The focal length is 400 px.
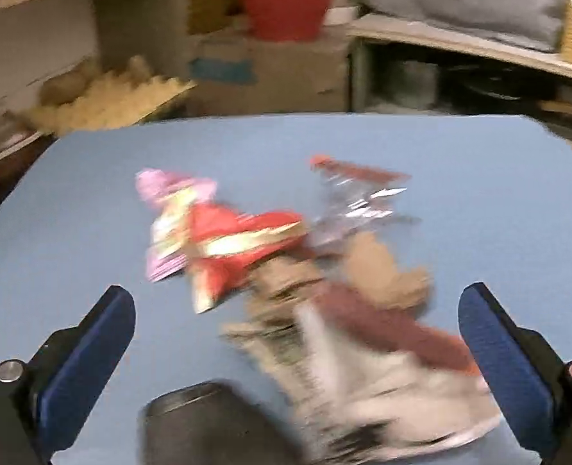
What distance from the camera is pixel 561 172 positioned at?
40.3 cm

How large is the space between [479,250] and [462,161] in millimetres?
155

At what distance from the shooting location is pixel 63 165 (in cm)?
43.7

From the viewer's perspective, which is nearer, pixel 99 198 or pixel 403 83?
pixel 99 198

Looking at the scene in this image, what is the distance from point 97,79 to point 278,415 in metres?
0.885

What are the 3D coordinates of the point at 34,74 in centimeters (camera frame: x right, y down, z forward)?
(-54.4, -31.7, 67.6)

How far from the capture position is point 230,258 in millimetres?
263

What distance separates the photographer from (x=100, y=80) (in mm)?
822

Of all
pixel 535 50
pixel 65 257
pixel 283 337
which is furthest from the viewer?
pixel 535 50

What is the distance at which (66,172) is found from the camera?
0.420 meters

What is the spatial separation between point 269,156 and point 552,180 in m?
0.337

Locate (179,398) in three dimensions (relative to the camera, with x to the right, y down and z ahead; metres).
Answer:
(-0.048, 0.076, 0.165)

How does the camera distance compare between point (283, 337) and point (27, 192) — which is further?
point (27, 192)

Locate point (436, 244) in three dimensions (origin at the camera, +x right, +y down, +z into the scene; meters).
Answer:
(0.128, 0.012, 0.322)

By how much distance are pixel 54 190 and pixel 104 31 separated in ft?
2.013

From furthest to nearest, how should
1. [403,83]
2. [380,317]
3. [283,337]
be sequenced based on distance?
[403,83], [283,337], [380,317]

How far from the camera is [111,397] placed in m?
0.218

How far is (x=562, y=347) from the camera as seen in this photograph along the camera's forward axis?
22.7cm

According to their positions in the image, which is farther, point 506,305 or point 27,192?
point 27,192

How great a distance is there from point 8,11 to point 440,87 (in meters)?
0.998

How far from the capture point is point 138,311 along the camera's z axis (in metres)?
0.273

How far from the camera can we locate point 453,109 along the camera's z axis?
877 mm

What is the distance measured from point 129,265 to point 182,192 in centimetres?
7.5
